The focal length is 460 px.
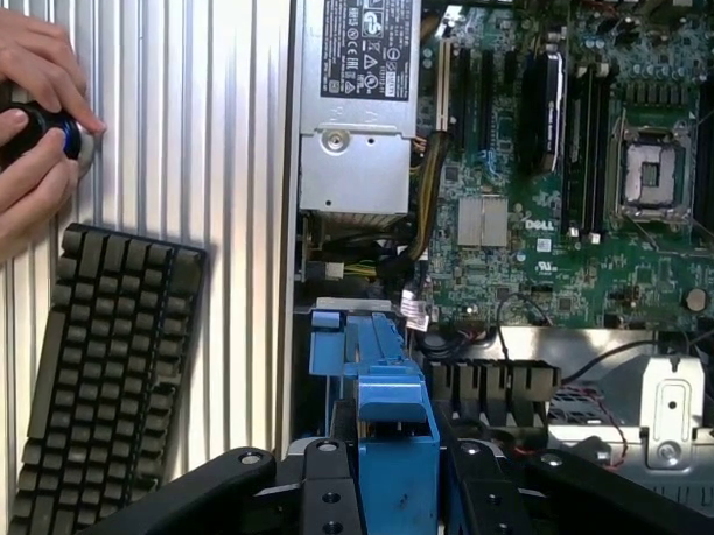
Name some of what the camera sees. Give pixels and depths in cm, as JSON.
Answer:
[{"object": "keyboard", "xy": [97, 373], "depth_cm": 39.2}, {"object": "disk", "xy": [389, 420], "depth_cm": 11.9}]

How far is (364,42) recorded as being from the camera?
26.1 cm

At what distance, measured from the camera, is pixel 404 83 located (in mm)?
263

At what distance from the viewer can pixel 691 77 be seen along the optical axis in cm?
42.1

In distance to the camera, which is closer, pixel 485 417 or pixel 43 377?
pixel 485 417

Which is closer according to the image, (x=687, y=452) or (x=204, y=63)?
(x=687, y=452)

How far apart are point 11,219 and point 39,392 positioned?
0.150m

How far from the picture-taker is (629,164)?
417mm

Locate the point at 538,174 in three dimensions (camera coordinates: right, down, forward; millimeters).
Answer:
(144, -74, 366)

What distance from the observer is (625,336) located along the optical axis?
0.434 metres

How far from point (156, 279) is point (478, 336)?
29.2 cm

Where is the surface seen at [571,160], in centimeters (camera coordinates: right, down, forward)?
(19.0, -9.5, 40.8)

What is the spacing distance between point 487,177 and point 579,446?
232mm

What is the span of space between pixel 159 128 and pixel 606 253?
16.90 inches

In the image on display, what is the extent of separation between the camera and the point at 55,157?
1.210 feet

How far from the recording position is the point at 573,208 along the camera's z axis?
0.403 metres

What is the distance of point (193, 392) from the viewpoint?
433mm

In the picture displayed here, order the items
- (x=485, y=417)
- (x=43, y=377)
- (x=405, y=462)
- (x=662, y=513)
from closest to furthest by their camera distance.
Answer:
(x=662, y=513) < (x=405, y=462) < (x=485, y=417) < (x=43, y=377)
